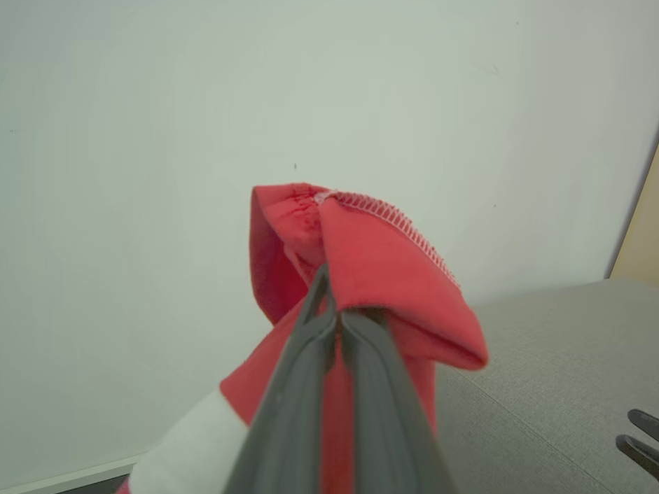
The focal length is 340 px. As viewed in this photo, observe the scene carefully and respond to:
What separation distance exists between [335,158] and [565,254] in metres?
0.965

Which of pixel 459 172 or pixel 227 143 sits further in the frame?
pixel 459 172

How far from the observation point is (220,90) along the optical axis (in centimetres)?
49.2

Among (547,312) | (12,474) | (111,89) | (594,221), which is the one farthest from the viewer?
(594,221)

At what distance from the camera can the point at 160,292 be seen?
21.32 inches

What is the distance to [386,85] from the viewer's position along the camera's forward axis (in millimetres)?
612

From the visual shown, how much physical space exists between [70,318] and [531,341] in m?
0.769

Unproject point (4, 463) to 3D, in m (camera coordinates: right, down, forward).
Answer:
(-0.524, 0.348, 0.502)

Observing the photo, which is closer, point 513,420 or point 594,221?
point 513,420

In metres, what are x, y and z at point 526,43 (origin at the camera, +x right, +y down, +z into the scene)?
(0.429, -0.445, 0.723)

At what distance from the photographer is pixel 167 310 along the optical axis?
55.6 cm

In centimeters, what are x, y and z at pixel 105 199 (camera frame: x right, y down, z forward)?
(-30.8, -6.6, 46.8)

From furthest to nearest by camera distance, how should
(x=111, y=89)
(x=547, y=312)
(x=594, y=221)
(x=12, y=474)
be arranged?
(x=594, y=221), (x=547, y=312), (x=12, y=474), (x=111, y=89)

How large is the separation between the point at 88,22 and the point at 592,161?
1.256m

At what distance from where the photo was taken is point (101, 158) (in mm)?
451

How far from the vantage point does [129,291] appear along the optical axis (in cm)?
51.9

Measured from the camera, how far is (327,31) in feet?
1.748

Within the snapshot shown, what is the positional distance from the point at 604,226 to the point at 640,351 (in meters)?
0.789

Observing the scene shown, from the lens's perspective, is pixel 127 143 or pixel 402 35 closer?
pixel 127 143

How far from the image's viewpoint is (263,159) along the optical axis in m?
0.555

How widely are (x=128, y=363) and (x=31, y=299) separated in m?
0.173

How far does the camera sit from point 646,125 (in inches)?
43.37

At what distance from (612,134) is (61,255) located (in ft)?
4.654
